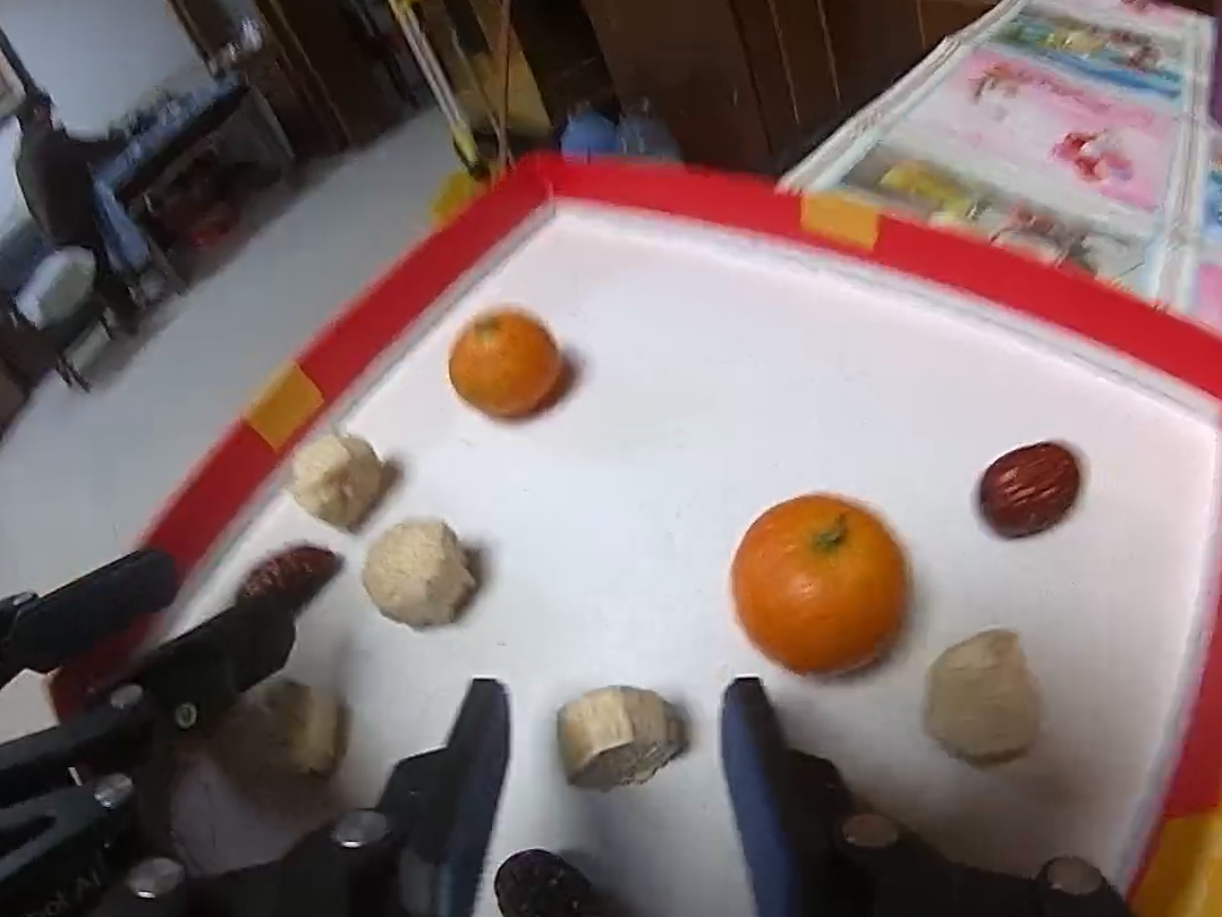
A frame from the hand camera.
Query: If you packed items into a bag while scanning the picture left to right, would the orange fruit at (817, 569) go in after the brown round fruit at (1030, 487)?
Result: no
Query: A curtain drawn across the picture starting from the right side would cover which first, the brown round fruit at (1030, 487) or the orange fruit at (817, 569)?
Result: the brown round fruit
